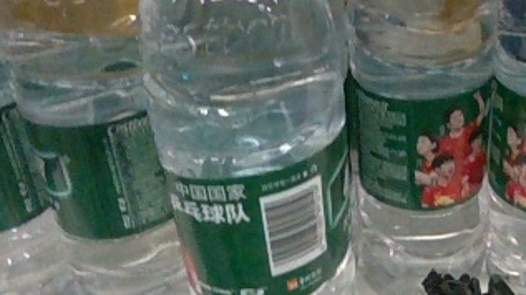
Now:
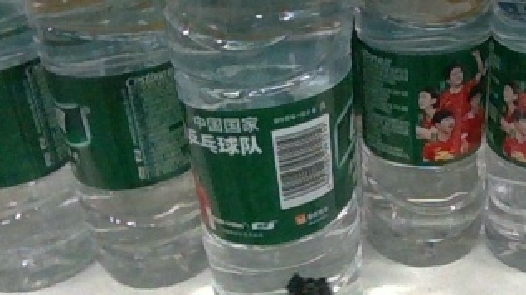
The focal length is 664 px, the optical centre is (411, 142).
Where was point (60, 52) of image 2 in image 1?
[37, 100]
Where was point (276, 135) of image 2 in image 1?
[264, 201]
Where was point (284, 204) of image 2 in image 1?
[274, 270]
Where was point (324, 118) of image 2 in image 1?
[316, 180]
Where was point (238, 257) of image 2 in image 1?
out of view
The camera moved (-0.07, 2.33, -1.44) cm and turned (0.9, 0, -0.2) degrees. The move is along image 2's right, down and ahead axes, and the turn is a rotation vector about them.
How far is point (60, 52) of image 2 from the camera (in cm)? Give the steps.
In image 1: (37, 100)
Lens distortion: small
Corrected for the turn = (37, 100) rotated by (-0.9, 0, 0.2) degrees = (37, 109)
Disparity in y = 109 − 52 = 57 px
Pixels from centre = 109 − 142 = -33 px
Depth = (focal length × move down − pixels from centre × move ahead) / disparity = (664 × 2.33 − (-33) × (-1.44)) / 57 = (1547.12 − 47.52) / 57 = 1499.6 / 57 = 26.3 cm
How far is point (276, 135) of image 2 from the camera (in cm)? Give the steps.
In image 1: (264, 201)
Lens distortion: small
Corrected for the turn = (264, 201) rotated by (-0.9, 0, 0.2) degrees = (264, 211)
Disparity in y = 211 − 135 = 76 px
Pixels from centre = 211 − 142 = 69 px
Depth = (focal length × move down − pixels from centre × move ahead) / disparity = (664 × 2.33 − 69 × (-1.44)) / 76 = (1547.12 − (-99.36)) / 76 = 1646.48 / 76 = 21.7 cm
